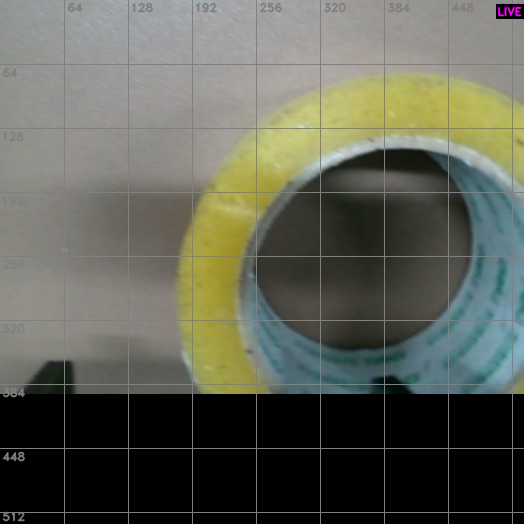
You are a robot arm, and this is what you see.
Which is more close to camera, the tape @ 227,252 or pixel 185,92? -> tape @ 227,252
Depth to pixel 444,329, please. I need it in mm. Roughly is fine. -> 169
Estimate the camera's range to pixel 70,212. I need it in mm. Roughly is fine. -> 167
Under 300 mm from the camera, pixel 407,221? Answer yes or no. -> yes
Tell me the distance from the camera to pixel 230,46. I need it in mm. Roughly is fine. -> 159
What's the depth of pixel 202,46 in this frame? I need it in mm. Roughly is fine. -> 159
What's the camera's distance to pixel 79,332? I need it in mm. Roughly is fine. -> 175
